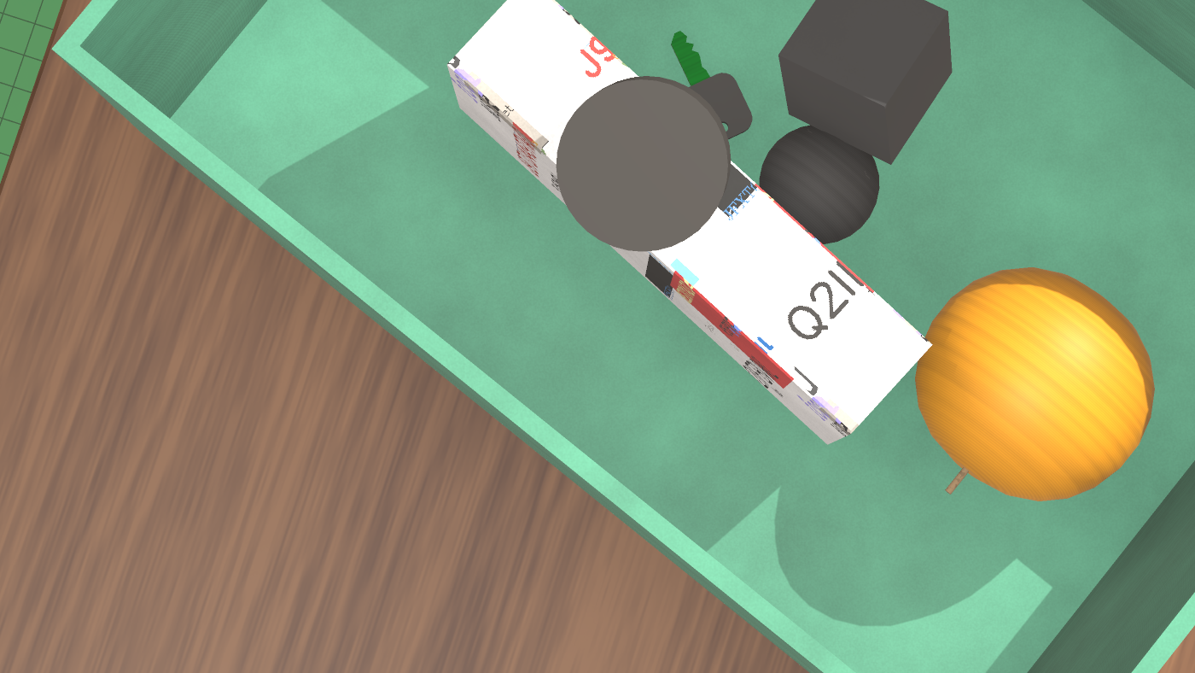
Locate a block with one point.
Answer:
(867, 69)

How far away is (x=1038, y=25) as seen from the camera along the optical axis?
1.033m

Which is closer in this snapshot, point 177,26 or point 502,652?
point 177,26

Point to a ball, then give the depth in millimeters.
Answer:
[821,183], 985 millimeters

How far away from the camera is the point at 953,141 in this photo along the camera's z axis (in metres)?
1.029

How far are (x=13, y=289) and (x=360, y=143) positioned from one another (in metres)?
0.137

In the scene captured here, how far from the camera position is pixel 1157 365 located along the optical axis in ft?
3.358

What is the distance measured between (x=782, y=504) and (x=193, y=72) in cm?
26.3

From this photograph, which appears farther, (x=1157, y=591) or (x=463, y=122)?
(x=463, y=122)

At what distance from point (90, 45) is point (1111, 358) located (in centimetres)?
35.2

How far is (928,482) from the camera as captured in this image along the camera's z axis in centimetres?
102.0

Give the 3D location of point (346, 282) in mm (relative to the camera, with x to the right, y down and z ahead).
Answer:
(-76, -16, 857)

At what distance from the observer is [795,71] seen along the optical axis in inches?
38.02

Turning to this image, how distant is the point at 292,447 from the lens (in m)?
1.023

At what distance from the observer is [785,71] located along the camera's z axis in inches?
38.21

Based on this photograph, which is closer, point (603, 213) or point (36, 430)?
point (603, 213)

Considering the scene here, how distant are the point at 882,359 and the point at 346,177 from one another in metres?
0.220

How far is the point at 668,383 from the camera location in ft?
3.355

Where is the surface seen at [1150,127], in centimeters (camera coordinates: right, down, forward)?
(20.2, -7.6, 103.0)
